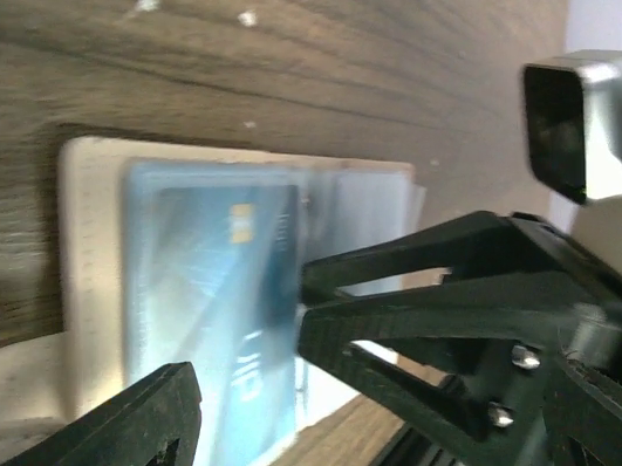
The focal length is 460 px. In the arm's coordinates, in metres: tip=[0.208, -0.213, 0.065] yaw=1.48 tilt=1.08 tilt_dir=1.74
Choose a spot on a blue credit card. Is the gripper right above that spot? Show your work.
Blue credit card: at (212, 247)
Where the gripper would land: (193, 334)
Error right in the image ≈ 0.010 m
Error up in the image ≈ 0.022 m
Image right, in the arm's axes = (cos(yaw), sin(yaw)) = (cos(1.48), sin(1.48)) = (0.091, 0.996)
Image up, in the arm's axes = (-sin(yaw), cos(yaw)) = (-0.996, 0.091)
Move = error right × image right + error up × image up = 0.010 × (0.091, 0.996) + 0.022 × (-0.996, 0.091) = (-0.021, 0.012) m
New position = tip + move = (0.208, -0.213) + (-0.021, 0.012) = (0.187, -0.201) m
Distance to move = √((-0.021)² + 0.012²) = 0.024 m
Lined up (within 0.02 m)? 0.024 ≥ 0.02, so no
